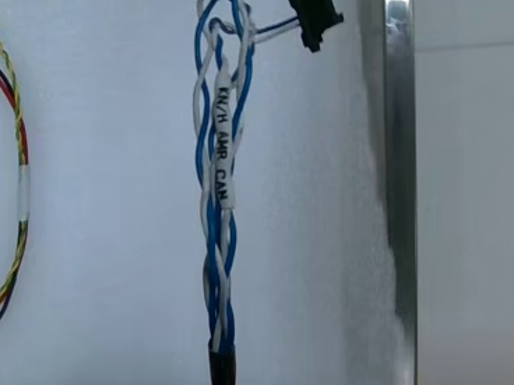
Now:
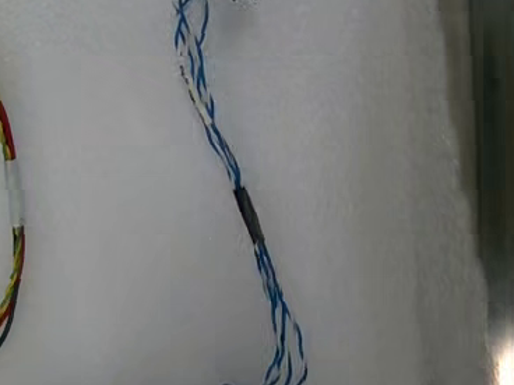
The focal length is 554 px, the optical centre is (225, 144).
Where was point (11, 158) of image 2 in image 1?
[25, 163]
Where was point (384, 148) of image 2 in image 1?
[321, 170]
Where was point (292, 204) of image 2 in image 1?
[251, 210]
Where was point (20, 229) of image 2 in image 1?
[25, 223]
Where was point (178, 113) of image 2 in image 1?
[166, 135]
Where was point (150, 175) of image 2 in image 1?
[140, 183]
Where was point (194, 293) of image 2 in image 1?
[169, 281]
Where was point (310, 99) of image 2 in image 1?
[268, 130]
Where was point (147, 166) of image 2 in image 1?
[138, 176]
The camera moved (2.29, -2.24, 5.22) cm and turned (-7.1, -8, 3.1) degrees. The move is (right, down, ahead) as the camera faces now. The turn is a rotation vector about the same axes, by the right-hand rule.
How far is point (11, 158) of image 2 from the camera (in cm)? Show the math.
In image 1: (25, 163)
Lens distortion: small
Corrected for the turn = (25, 163) rotated by (7.1, 8, -3.1) degrees = (108, 103)
Parallax in x = 108 - 11 = 97 px
Pixels from centre = 108 - 225 = -117 px
Depth = (focal length * move right - pixels from centre * move ahead) / parallax = (554 * 2.29 - (-117) * 5.22) / 97 = (1268.66 - (-610.74)) / 97 = 1879.4 / 97 = 19.4 cm
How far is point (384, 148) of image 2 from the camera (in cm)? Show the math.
In image 1: (321, 170)
Lens distortion: small
Corrected for the turn = (321, 170) rotated by (7.1, 8, -3.1) degrees = (403, 93)
Parallax in y = 93 - 148 = -55 px
Pixels from centre = 93 - 144 = -51 px
Depth = (focal length * move down - pixels from centre * move ahead) / parallax = (554 * (-2.24) - (-51) * 5.22) / (-55) = (-1240.96 - (-266.22)) / (-55) = -974.74 / (-55) = 17.7 cm
